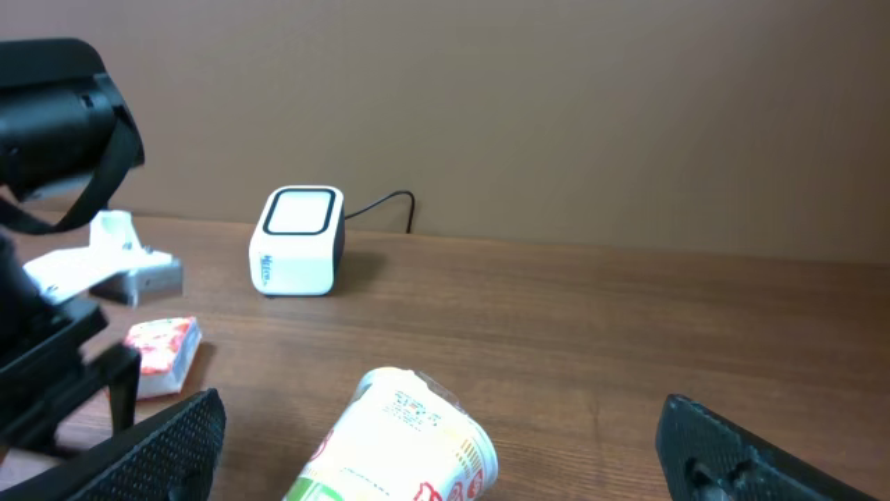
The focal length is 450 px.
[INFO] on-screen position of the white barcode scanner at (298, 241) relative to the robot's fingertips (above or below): above
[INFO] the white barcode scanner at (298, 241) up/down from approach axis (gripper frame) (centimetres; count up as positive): -12.1
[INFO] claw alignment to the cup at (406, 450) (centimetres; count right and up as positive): -1.7, -10.7
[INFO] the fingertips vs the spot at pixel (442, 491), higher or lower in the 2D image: higher
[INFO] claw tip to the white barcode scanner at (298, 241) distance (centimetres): 41.6
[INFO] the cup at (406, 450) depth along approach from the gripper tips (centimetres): 8.5
